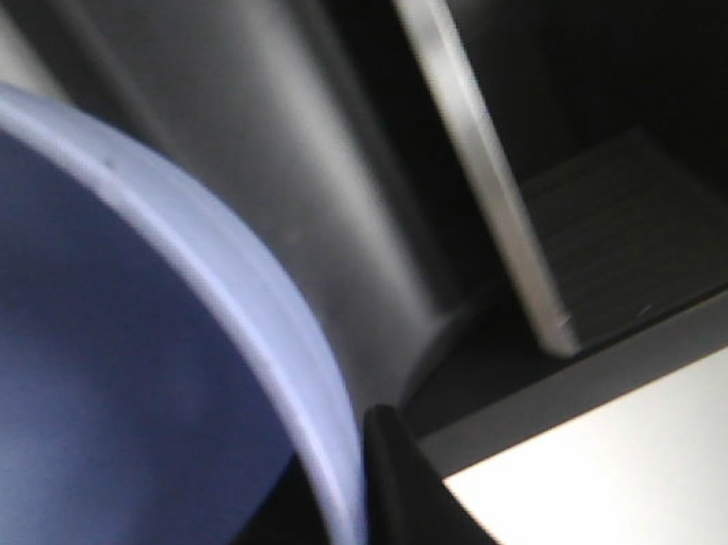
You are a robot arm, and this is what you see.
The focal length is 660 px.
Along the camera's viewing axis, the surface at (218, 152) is 302 mm out.
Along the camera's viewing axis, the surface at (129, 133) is 279 mm out.
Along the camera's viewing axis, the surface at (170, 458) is 158 mm out.
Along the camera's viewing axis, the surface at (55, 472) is 161 mm out.
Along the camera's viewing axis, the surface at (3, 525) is 160 mm out.
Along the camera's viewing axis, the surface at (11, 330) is 156 mm out.
